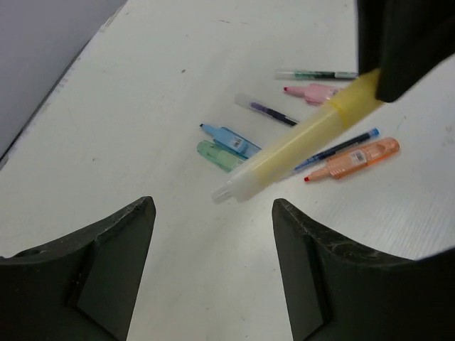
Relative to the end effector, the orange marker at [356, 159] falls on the right.
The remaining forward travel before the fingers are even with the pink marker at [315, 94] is 23.9 centimeters.
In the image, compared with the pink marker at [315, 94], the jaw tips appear lower.
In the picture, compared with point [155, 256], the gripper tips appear higher.
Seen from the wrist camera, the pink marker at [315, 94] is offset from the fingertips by 12.9 centimeters to the right.
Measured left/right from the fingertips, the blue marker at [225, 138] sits 0.8 centimeters to the right.
